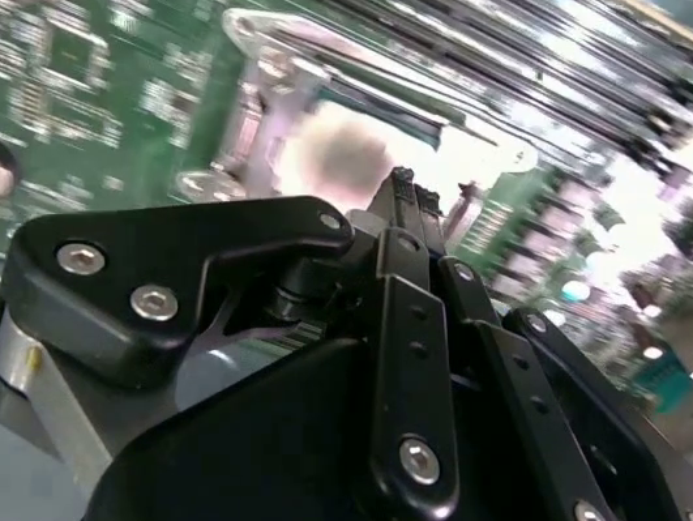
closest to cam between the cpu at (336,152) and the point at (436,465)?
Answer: point at (436,465)
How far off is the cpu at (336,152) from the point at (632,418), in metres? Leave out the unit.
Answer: 0.107
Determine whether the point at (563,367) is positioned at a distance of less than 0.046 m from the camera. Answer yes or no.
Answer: No
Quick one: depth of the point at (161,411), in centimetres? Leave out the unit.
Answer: 7.2
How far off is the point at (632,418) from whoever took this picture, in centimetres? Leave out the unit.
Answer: 9.8
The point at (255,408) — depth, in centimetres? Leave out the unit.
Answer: 6.9
